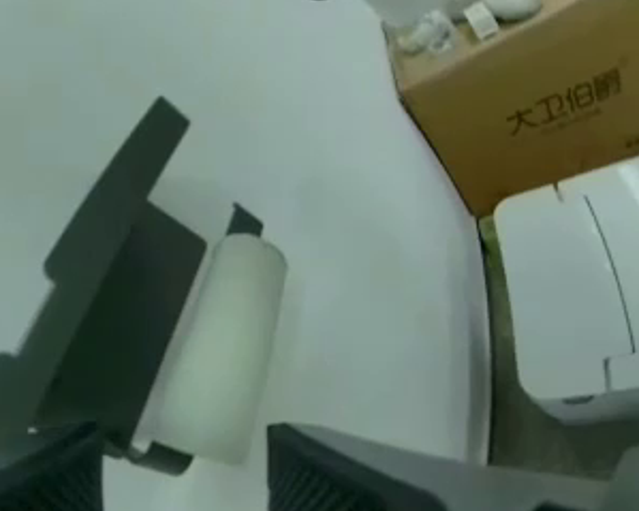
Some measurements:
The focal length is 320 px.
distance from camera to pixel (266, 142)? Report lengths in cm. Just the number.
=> 33.3
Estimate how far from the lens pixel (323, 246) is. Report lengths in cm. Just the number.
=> 36.5
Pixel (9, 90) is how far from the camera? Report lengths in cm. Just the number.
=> 13.4
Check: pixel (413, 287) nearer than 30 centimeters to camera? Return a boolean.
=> false
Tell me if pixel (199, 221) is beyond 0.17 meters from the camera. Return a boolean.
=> true
